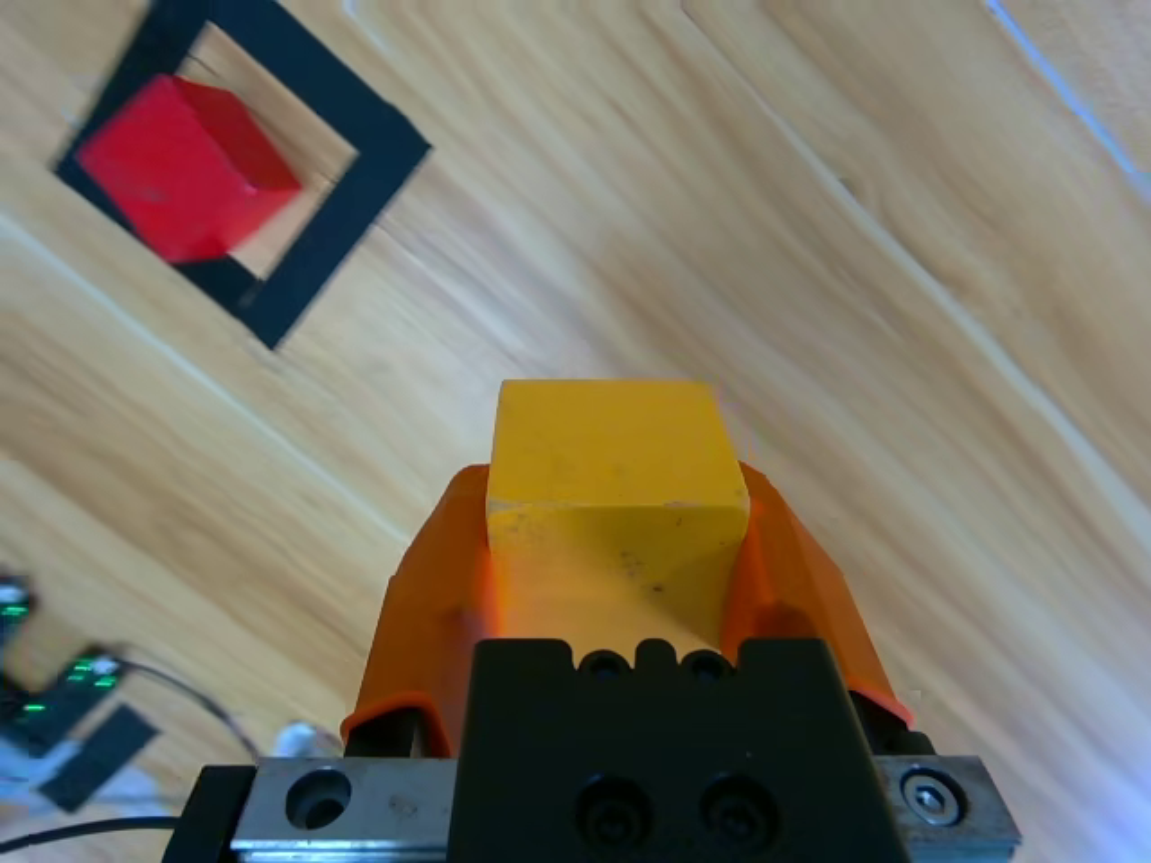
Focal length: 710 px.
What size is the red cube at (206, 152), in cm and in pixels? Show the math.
Physical size ~ 5.4 cm
Opposite edges: (126, 218), (250, 117)
Size in pixels = sqrt((250 - 126)**2 + (218 - 117)**2) = 160 px
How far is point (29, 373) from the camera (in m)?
0.287
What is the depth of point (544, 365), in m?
0.273
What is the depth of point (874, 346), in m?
0.262
